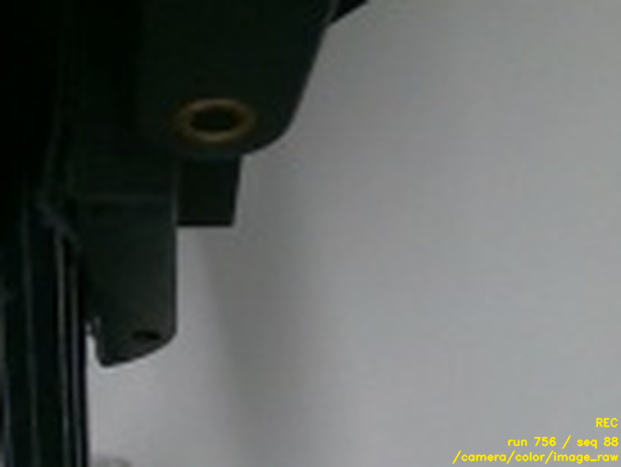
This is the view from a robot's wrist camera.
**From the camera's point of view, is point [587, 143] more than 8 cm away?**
Yes.

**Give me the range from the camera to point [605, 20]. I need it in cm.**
About 14.1 cm.

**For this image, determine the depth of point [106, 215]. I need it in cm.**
About 7.8 cm.

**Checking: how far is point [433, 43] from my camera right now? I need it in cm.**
About 14.7 cm.

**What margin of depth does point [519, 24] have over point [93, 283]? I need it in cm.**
About 5.3 cm.

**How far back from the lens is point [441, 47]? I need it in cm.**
About 14.7 cm.

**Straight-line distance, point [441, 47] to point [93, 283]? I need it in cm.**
About 7.4 cm.

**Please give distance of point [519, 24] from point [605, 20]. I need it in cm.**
About 1.1 cm.

